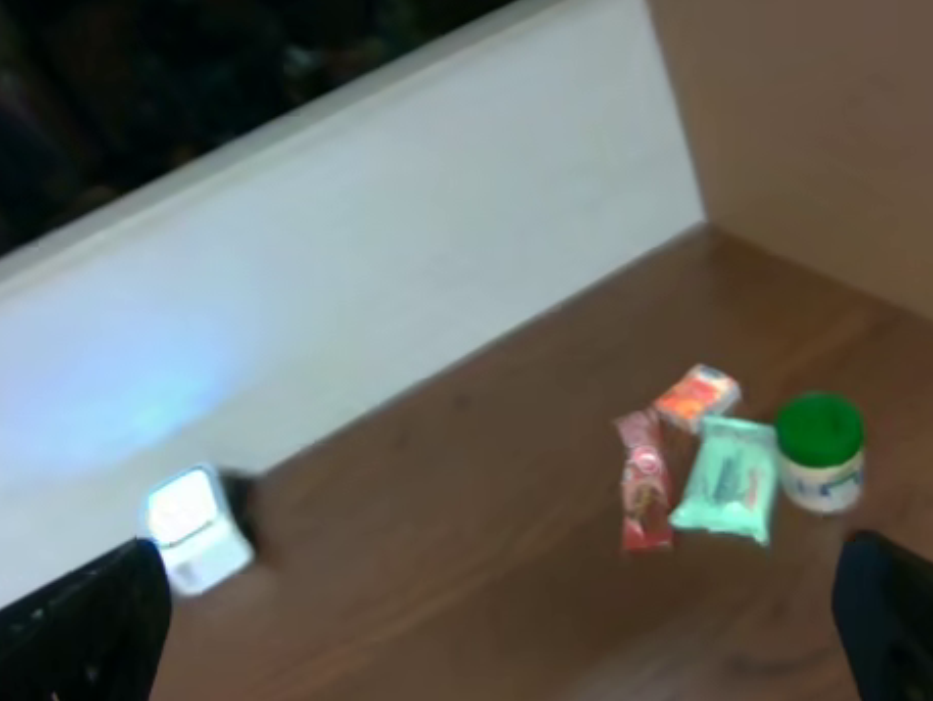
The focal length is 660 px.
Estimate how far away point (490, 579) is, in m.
0.636
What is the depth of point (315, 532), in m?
0.772
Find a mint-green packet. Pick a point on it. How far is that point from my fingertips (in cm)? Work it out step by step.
Where the fingertips would meet: pixel (488, 594), depth ≈ 9.5 cm
Mint-green packet: pixel (729, 495), depth ≈ 58.5 cm
Forward = object depth − fingertip depth = 58.5 − 9.5 = 49.0 cm
Right of the fingertips ≈ 21.2 cm
Down from the fingertips ≈ 9.3 cm
Distance = √(forward² + right² + down²) = √(49.0² + 21.2² + 9.3²) = 54.2 cm
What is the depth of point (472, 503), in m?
0.720
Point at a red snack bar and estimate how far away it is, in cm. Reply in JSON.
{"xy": [648, 485], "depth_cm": 63.8}
